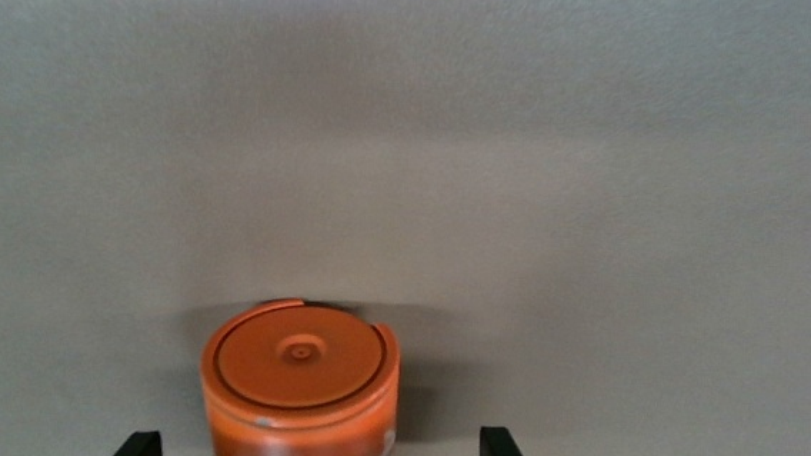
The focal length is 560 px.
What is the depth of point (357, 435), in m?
0.119
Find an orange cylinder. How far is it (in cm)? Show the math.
Position in the image: (299, 373)
Edges: (213, 435), (394, 435)
Size in pixels = 394 - 213 = 181 px
True size ~ 4.1 cm
Distance from the camera = focal length * true size / size in pixels = 560 * 4.1 / 181 = 12.7 cm
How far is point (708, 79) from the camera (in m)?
0.126
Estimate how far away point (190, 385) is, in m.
0.157
